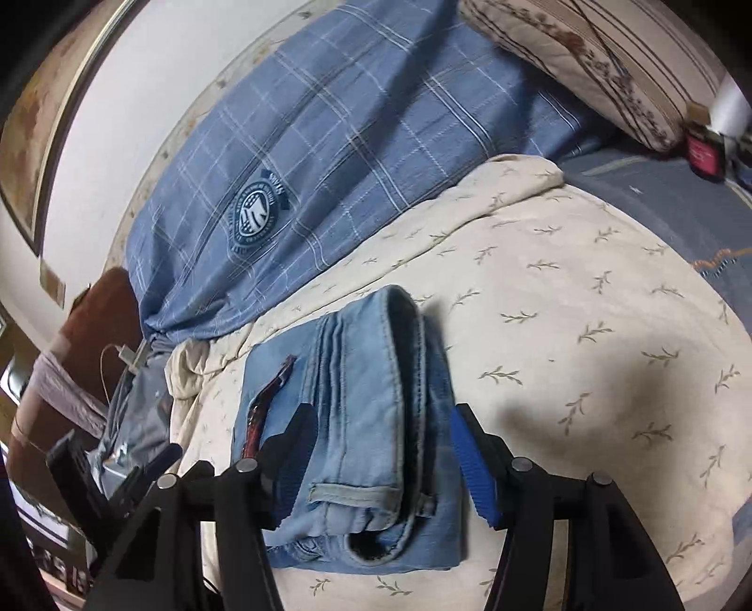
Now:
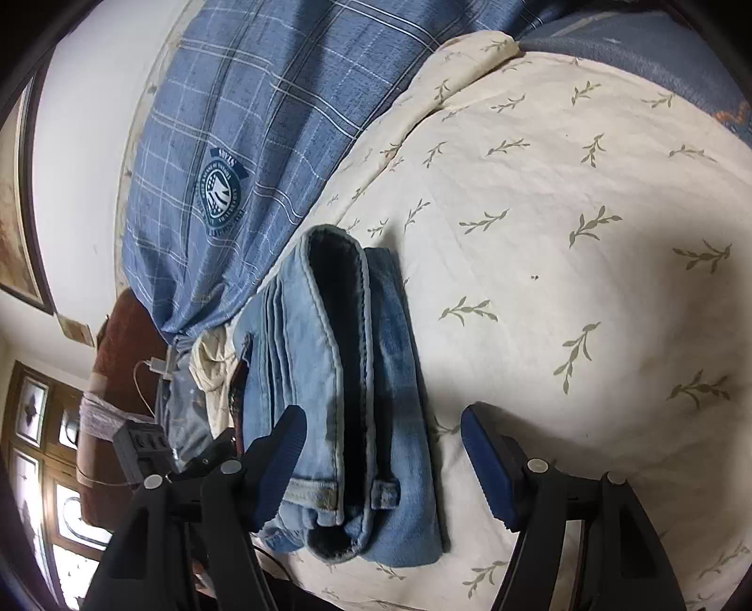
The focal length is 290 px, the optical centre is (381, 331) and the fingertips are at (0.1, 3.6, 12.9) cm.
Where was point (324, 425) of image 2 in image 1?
[382, 445]
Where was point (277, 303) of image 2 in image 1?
[337, 338]
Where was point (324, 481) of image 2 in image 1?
[384, 489]
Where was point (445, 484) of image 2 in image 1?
[470, 501]
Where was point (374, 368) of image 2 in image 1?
[426, 407]
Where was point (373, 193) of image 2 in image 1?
[416, 268]
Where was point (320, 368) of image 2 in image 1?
[380, 400]
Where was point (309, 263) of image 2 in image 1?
[388, 314]
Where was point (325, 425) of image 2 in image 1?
[385, 445]
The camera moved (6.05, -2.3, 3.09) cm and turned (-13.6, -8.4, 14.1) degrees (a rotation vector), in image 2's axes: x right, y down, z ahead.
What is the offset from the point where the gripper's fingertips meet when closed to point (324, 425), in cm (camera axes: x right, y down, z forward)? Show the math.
Same point in image 1: (382, 445)
Lens distortion: small
Corrected for the turn = (382, 445) rotated by (13.6, 8.4, -14.1) degrees = (442, 364)
Shift in x = 442 - 324 = 118 px
Pixels from centre = 442 - 381 = 61 px
Depth = (focal length * move right - pixels from centre * move ahead) / shift = (290 * 6.05 - 61 * 3.09) / 118 = (1754.5 - 188.49) / 118 = 1566.01 / 118 = 13.3 cm
Right of the camera: about -2.7 cm
Down from the camera: about 4.5 cm
From the fingertips = (right, down, depth) - fingertips = (-2.7, 4.5, 13.3) - (0.1, 3.6, 12.9) = (-2.8, 0.9, 0.4) cm
Between the fingers? maybe
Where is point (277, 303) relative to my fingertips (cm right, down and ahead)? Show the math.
Same point in image 1: (337, 338)
Lens distortion: small
Corrected for the turn = (337, 338) rotated by (13.6, 8.4, -14.1) degrees = (374, 275)
Shift in x = 374 - 277 = 97 px
Pixels from centre = 374 - 381 = -7 px
Depth = (focal length * move right - pixels from centre * move ahead) / shift = (290 * 6.05 - (-7) * 3.09) / 97 = (1754.5 - (-21.63)) / 97 = 1776.13 / 97 = 18.3 cm
Right of the camera: about -6.9 cm
Down from the camera: about -1.9 cm
From the fingertips = (right, down, depth) - fingertips = (-6.9, -1.9, 18.3) - (0.1, 3.6, 12.9) = (-7.0, -5.5, 5.4) cm
Between the fingers? no
